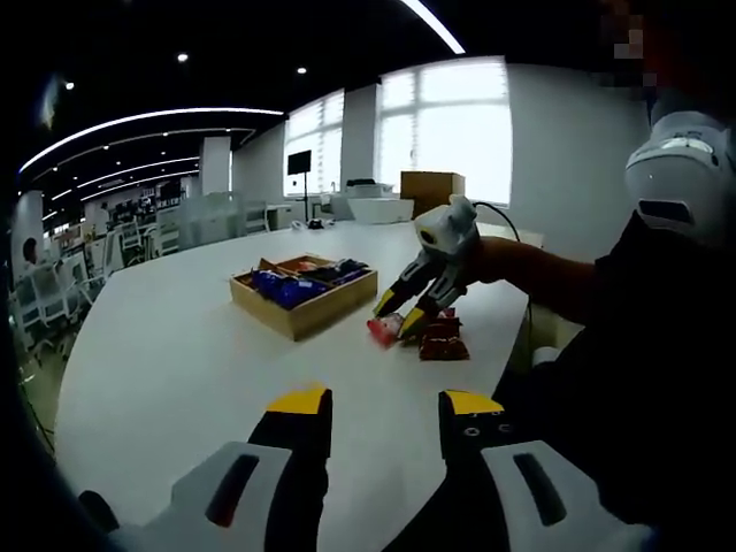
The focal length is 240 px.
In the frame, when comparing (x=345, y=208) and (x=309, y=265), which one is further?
(x=345, y=208)

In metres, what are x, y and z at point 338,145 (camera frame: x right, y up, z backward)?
(-0.646, 2.023, -3.214)

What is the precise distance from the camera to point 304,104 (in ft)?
10.836

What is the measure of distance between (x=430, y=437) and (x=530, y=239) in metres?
1.399

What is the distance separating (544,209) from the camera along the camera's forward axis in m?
1.826

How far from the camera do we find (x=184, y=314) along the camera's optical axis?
33.4 centimetres

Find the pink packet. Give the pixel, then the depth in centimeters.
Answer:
(381, 331), 31.0 centimeters

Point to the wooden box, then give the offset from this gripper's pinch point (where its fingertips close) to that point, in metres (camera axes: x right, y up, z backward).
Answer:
(301, 301), offset (-0.105, 0.020, -0.189)

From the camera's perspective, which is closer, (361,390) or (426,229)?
(361,390)

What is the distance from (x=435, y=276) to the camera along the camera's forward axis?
360 millimetres

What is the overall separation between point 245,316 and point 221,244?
2.450 ft

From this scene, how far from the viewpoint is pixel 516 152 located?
1822mm

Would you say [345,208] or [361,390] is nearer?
[361,390]

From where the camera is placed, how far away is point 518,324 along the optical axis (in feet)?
1.148

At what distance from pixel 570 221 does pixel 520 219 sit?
1.736ft

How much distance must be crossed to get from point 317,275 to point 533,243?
1188 mm

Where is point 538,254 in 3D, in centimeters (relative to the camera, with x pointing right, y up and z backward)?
(23.2, 3.6, -30.1)

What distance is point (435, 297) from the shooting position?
0.991 feet

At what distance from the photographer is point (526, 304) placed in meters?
0.423
